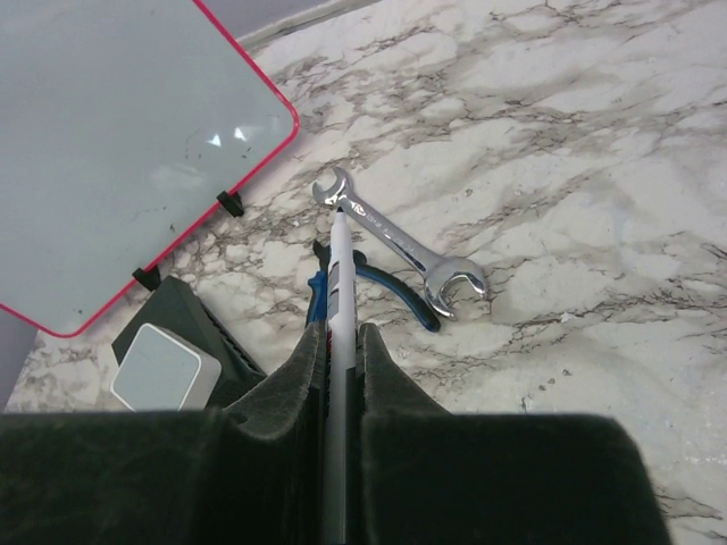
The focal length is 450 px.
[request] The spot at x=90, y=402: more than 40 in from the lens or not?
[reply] No.
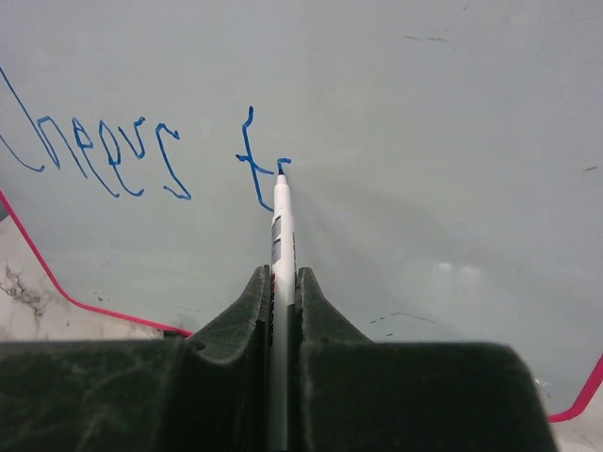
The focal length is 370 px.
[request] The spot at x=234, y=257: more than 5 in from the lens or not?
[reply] Yes.
